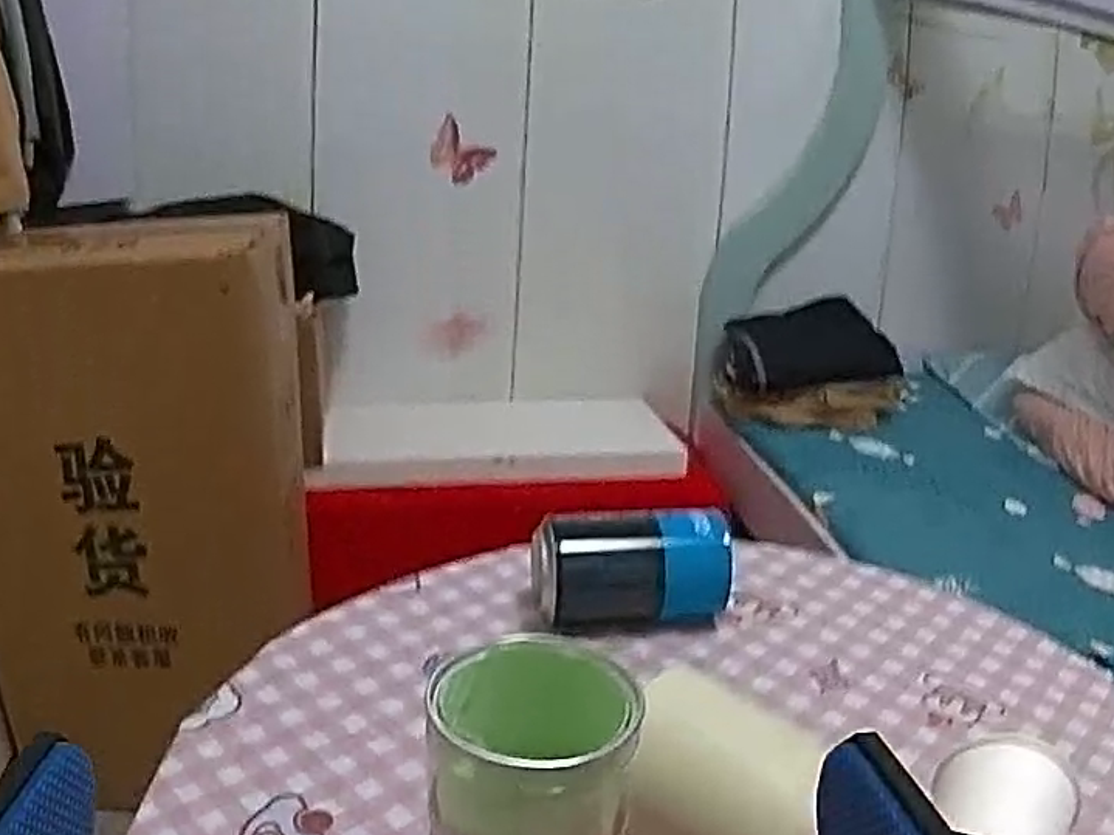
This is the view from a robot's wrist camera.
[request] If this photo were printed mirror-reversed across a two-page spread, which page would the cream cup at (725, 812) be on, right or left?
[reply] left
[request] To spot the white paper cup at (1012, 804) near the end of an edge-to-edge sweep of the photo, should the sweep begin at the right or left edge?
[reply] left
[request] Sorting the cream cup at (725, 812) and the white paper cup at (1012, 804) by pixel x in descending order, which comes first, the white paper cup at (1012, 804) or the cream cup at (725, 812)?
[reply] the white paper cup
